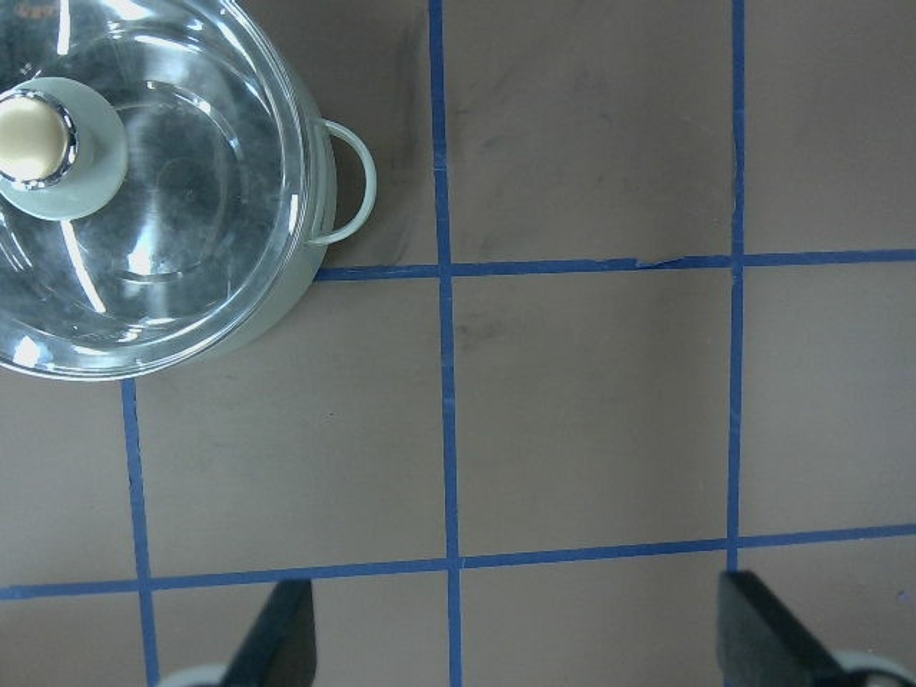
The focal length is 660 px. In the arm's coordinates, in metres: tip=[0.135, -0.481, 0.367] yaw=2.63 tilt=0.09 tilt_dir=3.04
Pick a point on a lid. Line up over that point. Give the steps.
Lid: pixel (158, 165)
Where the gripper would land: (440, 392)
Error right in the picture ≈ -0.178 m
Error up in the picture ≈ 0.159 m
Picture right, in the arm's axes = (cos(yaw), sin(yaw)) = (cos(2.63), sin(2.63)) = (-0.872, 0.490)
Picture up, in the arm's axes = (-sin(yaw), cos(yaw)) = (-0.490, -0.872)
Move = error right * picture right + error up * picture up = -0.178 * (-0.872, 0.490) + 0.159 * (-0.490, -0.872) = (0.077, -0.226) m
Goal = tip + move = (0.135, -0.481) + (0.077, -0.226) = (0.212, -0.707) m
Length of the move = sqrt(0.077^2 + (-0.226)^2) = 0.239 m
Lined up before moving (within 0.02 m)? 0.239 >= 0.02, so no
